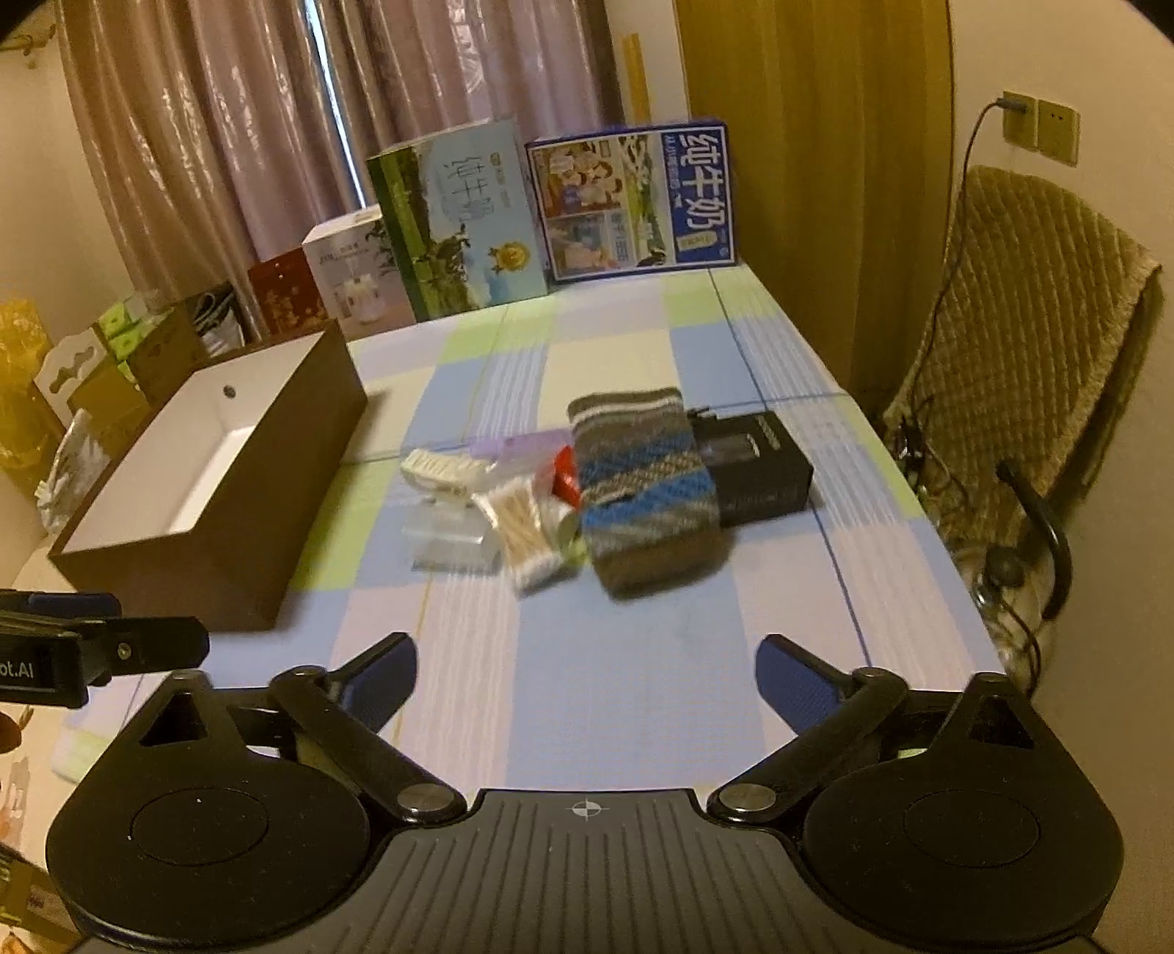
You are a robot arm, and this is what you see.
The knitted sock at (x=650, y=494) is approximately 3.4 inches in width.
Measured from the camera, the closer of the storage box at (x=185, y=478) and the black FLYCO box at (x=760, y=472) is the black FLYCO box.
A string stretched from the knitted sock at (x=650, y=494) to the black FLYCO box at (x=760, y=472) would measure 3.3 inches.
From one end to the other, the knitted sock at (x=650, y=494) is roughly 5.4 inches.
